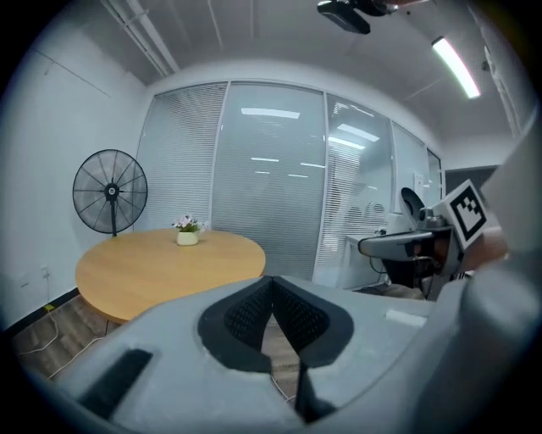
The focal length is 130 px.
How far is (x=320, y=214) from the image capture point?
48.53 inches

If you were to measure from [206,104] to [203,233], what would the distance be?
1.346 meters

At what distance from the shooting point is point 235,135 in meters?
1.097

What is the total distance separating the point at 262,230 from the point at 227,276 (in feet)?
2.548

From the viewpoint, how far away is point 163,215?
1.106 m

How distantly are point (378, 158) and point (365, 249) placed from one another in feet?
5.859

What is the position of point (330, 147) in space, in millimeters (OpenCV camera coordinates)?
(620, -691, 1180)

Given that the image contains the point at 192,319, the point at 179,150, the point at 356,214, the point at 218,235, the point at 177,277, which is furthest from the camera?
the point at 356,214

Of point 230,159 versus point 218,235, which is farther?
point 230,159

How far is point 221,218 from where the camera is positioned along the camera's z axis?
45.49 inches

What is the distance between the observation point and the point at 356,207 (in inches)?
49.55

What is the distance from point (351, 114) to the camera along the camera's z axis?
1.165 m

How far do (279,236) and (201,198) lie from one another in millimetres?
832

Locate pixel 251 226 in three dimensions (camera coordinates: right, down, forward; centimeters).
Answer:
(-18.2, 12.0, 118.6)

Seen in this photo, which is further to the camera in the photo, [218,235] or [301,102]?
[301,102]

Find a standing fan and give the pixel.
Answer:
[111, 194]

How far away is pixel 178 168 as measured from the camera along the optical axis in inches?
42.49

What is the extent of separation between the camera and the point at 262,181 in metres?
1.159

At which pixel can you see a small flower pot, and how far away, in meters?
(186, 228), 0.652 meters
